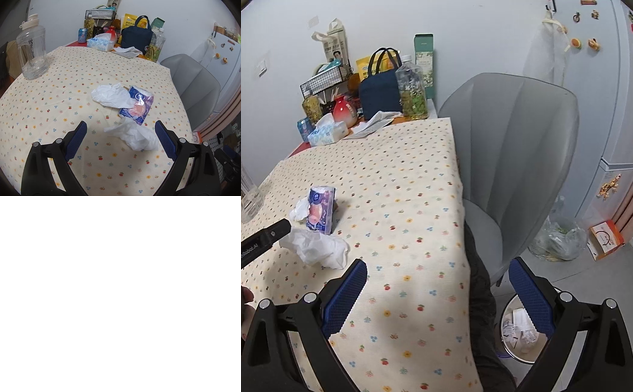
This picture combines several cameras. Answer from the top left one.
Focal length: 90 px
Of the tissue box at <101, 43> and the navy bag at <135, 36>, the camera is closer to the tissue box.
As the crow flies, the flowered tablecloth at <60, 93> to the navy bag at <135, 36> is 21.7 inches.
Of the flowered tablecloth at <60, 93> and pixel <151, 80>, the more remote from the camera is pixel <151, 80>.
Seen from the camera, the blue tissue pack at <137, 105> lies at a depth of 7.3 inches.
